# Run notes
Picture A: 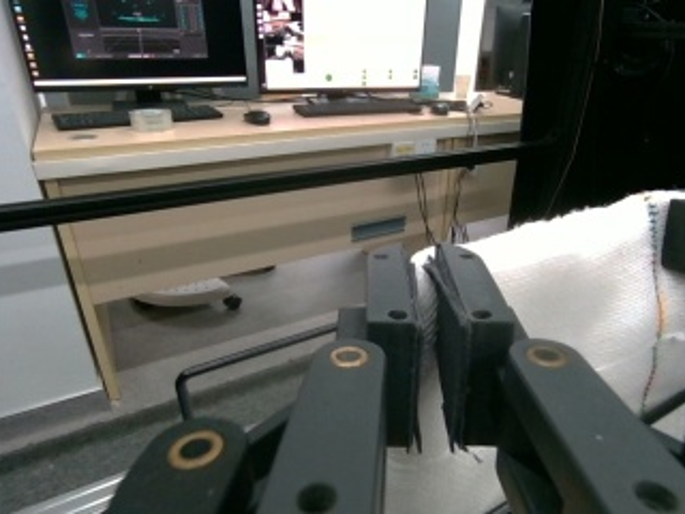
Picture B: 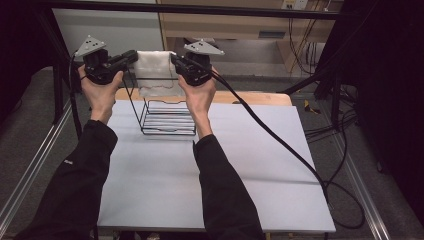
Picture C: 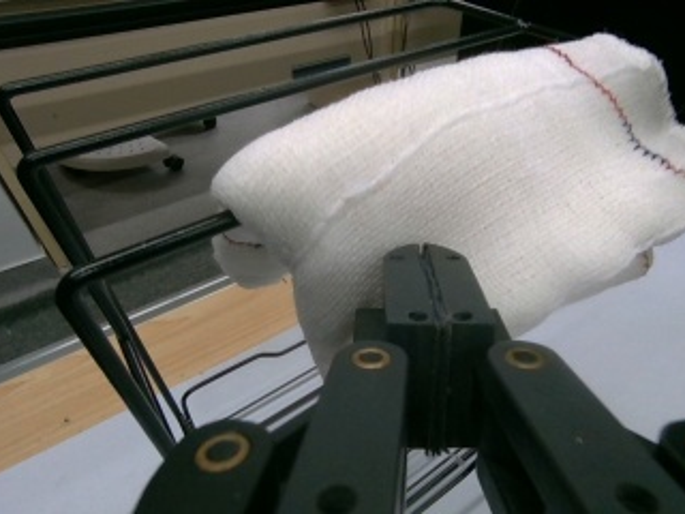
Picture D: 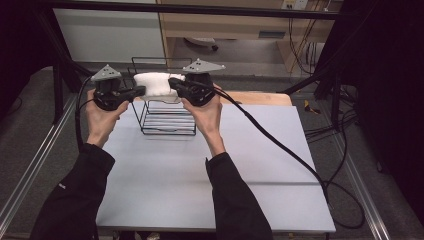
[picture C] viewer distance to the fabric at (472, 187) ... 0.1 meters.
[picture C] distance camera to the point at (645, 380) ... 0.4 meters.
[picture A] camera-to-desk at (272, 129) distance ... 1.3 meters.
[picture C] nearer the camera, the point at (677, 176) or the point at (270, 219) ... The point at (270, 219).
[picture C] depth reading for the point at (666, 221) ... 0.1 meters.
